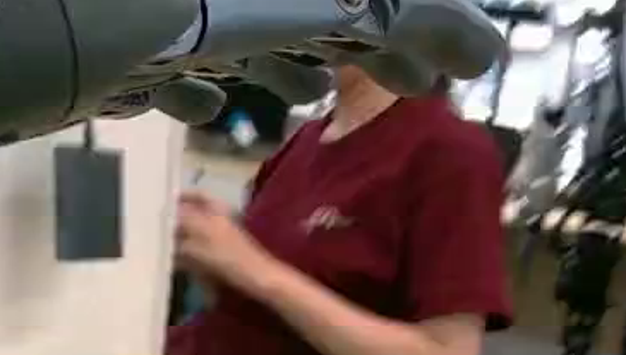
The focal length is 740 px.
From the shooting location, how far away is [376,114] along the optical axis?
35.54 inches

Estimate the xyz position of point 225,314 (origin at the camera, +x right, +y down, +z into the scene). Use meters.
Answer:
(-0.104, 0.164, 0.864)

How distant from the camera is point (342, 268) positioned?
800 millimetres

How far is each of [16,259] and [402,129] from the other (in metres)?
0.476

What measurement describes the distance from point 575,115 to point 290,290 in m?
1.426

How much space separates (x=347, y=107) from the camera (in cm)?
92.6

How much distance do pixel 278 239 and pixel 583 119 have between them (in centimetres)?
135.1

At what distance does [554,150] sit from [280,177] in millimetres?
1194

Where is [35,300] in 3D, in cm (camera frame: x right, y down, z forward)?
(-19.0, 8.5, 49.7)

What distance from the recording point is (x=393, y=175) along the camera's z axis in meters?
0.806

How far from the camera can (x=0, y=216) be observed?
0.463m

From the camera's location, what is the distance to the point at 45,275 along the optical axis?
504mm

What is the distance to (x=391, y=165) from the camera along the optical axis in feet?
2.664

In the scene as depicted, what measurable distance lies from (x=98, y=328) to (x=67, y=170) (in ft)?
0.533

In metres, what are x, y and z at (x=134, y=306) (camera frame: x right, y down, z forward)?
(-0.146, 0.105, 0.593)

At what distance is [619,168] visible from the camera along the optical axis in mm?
1909

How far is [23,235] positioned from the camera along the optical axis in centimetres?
48.1
